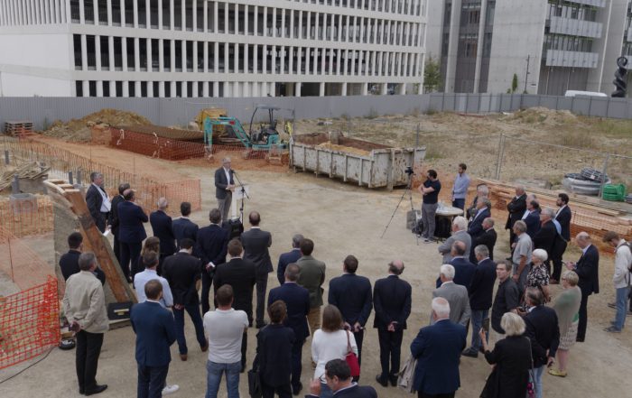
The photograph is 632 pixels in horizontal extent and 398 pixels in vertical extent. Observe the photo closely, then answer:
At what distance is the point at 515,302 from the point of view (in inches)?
304

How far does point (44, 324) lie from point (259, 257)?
3.45 m

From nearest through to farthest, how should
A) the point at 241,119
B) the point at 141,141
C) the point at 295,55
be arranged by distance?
1. the point at 141,141
2. the point at 241,119
3. the point at 295,55

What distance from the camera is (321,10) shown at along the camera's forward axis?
60875 mm

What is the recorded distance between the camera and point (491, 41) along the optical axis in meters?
72.9

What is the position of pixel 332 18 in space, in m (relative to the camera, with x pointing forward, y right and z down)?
(62.28, 1.86, -20.13)

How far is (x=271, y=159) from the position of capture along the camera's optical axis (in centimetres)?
2628

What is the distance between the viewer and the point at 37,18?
158ft

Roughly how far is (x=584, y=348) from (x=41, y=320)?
8.72 metres

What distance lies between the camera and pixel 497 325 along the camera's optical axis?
7.88 m

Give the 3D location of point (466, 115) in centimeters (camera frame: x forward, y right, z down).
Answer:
(5641, 1518, -839)

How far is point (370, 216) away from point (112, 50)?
3557cm

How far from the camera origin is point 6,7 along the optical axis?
55.3m

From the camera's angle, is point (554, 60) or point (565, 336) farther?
point (554, 60)

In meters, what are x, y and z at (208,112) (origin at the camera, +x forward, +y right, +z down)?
(31.66, -6.11, -4.91)

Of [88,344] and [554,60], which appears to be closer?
[88,344]

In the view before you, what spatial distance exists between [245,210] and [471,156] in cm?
1660

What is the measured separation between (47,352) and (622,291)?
364 inches

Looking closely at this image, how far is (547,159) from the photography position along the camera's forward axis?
96.5 ft

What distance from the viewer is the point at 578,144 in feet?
113

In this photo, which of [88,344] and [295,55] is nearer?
[88,344]

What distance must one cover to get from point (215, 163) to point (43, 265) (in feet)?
49.2

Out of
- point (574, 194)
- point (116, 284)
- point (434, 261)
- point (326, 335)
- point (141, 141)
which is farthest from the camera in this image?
point (141, 141)
